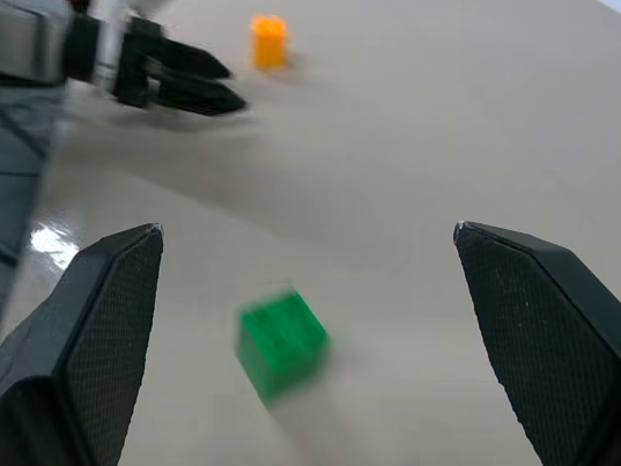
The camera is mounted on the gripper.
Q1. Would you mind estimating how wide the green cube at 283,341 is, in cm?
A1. roughly 4.2 centimetres

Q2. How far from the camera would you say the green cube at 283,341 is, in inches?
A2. Roughly 7.9 inches from the viewpoint.

